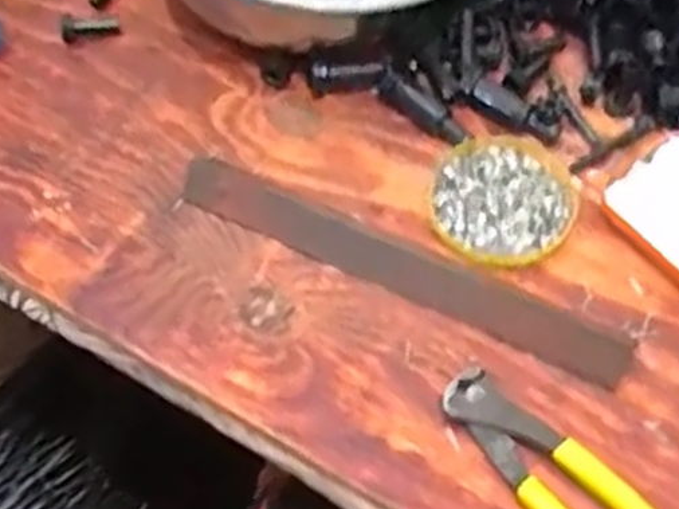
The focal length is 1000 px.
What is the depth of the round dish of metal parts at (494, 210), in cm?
57.8
